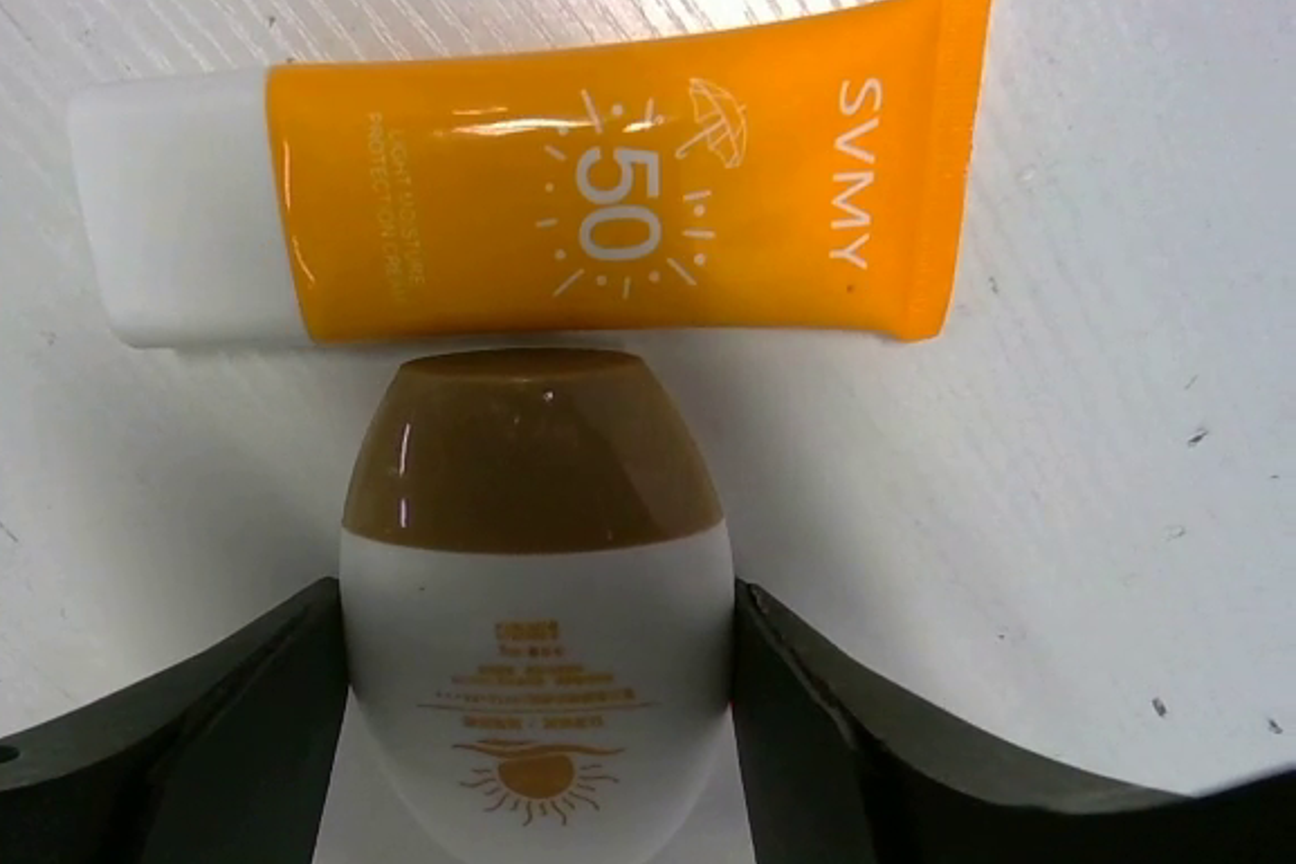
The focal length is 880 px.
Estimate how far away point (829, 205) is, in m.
0.11
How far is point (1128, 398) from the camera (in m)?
0.14
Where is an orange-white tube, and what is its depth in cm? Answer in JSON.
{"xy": [749, 176], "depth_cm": 10.9}
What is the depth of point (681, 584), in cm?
12.6
